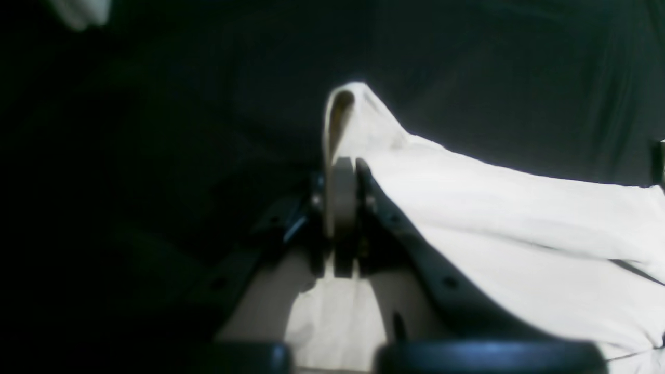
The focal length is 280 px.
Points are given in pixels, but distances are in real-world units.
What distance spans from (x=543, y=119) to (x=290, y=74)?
9.46 inches

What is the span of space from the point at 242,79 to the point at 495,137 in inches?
8.54

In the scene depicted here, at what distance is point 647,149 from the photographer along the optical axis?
0.305 meters

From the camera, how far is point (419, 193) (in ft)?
0.638

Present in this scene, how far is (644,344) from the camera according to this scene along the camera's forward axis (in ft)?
0.794

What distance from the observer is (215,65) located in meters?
0.193

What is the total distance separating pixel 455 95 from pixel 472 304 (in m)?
0.228

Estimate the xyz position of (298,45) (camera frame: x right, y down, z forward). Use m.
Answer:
(-0.029, -0.106, 0.207)

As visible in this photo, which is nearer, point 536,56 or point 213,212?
point 213,212

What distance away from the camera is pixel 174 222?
0.180 metres

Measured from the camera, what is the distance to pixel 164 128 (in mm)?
182

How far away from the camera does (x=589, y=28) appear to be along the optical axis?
0.301 meters

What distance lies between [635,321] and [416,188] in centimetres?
24.2

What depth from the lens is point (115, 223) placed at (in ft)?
0.566

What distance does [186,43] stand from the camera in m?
0.190

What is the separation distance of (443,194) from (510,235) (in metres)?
0.066

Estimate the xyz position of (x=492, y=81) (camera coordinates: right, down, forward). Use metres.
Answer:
(0.141, -0.099, 0.256)

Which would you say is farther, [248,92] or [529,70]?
[529,70]

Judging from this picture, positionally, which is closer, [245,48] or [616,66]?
[245,48]

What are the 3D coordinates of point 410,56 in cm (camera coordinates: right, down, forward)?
(6.0, -11.1, 23.5)

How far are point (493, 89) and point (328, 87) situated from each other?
15.6 centimetres
